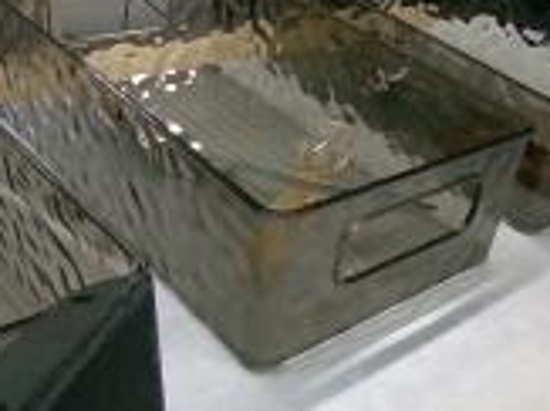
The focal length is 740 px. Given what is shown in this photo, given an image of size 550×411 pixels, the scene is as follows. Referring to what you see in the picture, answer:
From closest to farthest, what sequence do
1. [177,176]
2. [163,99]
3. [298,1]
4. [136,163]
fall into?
[177,176] → [136,163] → [298,1] → [163,99]

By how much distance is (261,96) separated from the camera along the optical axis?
0.490 metres

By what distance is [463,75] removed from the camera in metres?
0.392

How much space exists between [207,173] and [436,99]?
15.2 cm

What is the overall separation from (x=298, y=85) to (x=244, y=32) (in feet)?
0.195

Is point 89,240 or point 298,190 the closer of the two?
point 89,240

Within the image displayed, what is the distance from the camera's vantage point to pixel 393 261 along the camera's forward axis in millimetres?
306

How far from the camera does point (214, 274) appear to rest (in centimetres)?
28.7

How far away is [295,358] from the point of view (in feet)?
0.968

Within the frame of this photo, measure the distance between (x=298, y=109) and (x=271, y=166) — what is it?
0.060 meters

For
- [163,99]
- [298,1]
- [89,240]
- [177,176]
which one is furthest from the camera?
[163,99]

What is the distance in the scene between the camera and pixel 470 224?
32.9cm

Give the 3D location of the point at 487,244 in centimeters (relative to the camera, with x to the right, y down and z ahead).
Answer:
(10.6, 1.9, 35.4)

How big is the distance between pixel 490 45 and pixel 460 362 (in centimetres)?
32.9

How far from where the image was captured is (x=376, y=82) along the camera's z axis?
1.313ft

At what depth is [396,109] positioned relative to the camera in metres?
0.393

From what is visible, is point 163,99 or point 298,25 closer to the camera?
point 298,25

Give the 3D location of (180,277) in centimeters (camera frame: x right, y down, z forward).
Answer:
(-3.8, 3.1, 31.2)

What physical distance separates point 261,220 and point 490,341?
131mm

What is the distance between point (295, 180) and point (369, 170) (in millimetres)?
47

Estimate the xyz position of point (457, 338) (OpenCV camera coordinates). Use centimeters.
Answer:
(8.0, 5.9, 31.2)

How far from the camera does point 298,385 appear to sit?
28.3cm
